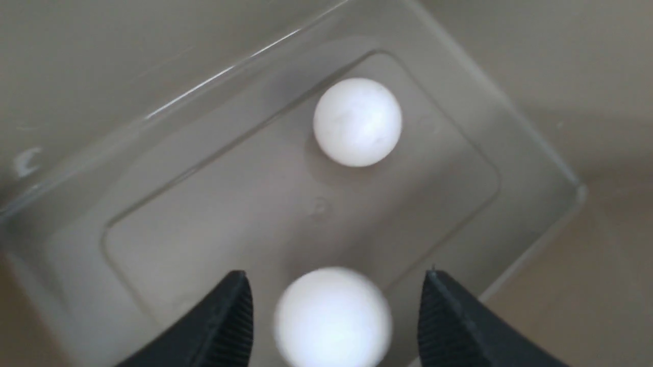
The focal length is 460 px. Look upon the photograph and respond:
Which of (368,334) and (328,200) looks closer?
(368,334)

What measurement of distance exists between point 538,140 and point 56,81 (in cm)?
22.9

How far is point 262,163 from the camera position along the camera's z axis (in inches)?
8.86

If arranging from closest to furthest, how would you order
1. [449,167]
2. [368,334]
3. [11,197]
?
[368,334], [11,197], [449,167]

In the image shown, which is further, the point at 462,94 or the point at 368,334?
the point at 462,94

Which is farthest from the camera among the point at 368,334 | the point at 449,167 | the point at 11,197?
the point at 449,167

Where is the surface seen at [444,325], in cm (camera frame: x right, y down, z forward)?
(2.5, 2.9, 9.9)

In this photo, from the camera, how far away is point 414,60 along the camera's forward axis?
256 mm

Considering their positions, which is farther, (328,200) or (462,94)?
(462,94)

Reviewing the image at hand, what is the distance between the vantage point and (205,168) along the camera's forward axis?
0.220m

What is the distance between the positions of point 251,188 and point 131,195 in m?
0.054

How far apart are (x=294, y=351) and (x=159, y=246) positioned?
0.265 feet

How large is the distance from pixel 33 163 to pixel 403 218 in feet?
0.538

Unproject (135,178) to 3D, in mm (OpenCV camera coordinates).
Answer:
(-89, -5, 213)

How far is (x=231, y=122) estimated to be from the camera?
0.749 ft

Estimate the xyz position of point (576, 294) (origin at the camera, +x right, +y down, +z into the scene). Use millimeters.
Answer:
(98, 42, 184)

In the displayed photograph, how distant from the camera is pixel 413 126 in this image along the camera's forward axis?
244mm

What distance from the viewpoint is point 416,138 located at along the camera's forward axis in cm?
24.2

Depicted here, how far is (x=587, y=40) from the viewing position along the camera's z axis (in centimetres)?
20.6

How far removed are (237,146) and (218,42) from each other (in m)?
0.049

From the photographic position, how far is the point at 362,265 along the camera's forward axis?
0.219 m

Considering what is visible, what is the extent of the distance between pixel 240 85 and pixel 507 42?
138 mm

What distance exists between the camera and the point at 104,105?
193 millimetres
